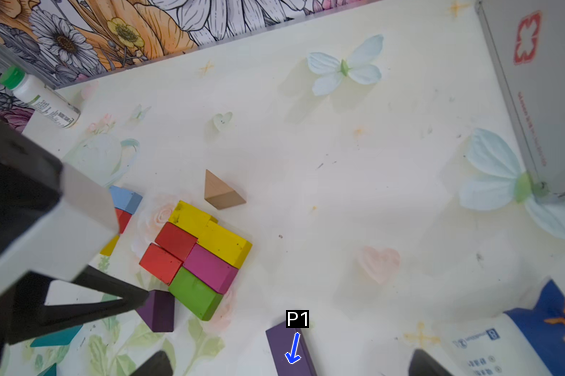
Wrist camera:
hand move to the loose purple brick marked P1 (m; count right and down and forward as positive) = [0.001, 0.107, 0.075]
